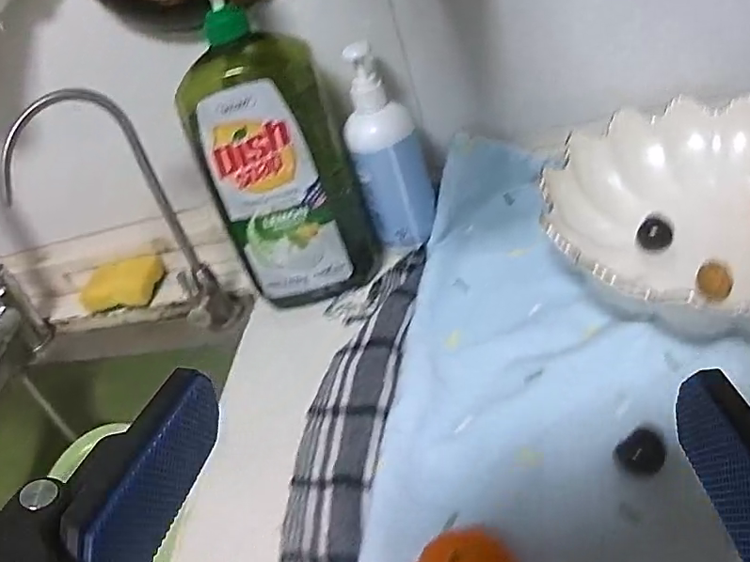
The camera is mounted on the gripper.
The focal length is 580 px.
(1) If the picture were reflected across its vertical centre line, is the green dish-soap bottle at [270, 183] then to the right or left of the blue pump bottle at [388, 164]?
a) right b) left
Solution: a
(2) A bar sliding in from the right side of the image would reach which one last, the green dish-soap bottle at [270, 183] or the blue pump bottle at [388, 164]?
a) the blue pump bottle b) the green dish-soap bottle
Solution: b
